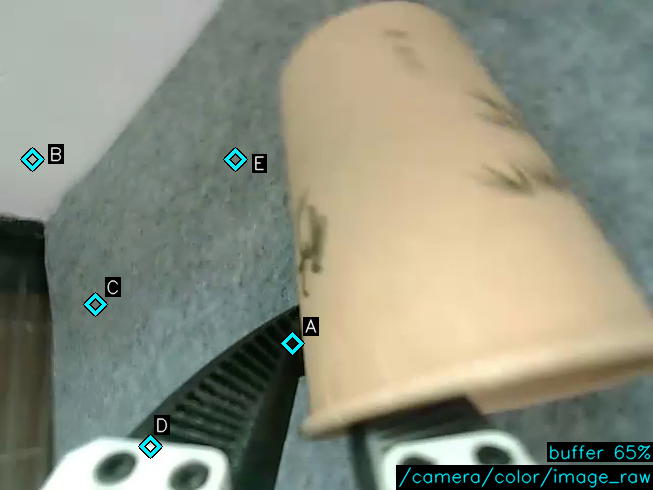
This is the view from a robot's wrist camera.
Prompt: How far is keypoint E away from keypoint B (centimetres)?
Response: The distance is about 19.9 cm.

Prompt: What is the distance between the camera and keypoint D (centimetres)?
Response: Keypoint D sits about 7.6 cm away.

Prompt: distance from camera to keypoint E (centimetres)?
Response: About 20.8 cm from the camera.

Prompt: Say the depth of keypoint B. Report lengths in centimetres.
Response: Close to 32.0 cm.

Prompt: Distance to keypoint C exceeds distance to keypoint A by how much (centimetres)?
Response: 17.2 cm.

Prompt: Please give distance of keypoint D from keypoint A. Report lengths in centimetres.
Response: Best guess: 4.7 cm.

